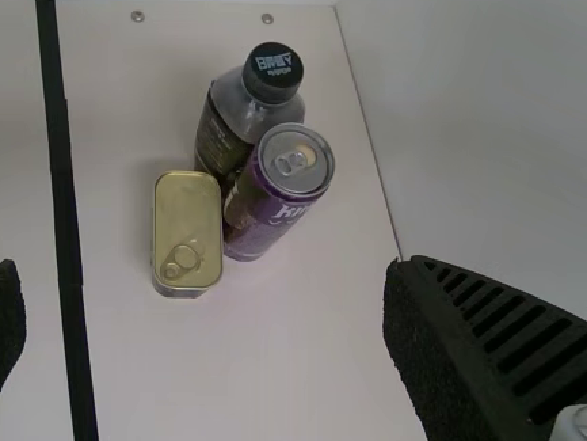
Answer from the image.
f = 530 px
The spot at pixel x=541, y=254 lies at roughly 39.3 centimetres from the camera.
The direct distance between the spot at pixel x=537, y=65 and the spot at pixel x=541, y=254 works out to 13.0 centimetres.
In this image, the depth of the spot at pixel x=129, y=4 is roughly 53.8 centimetres.
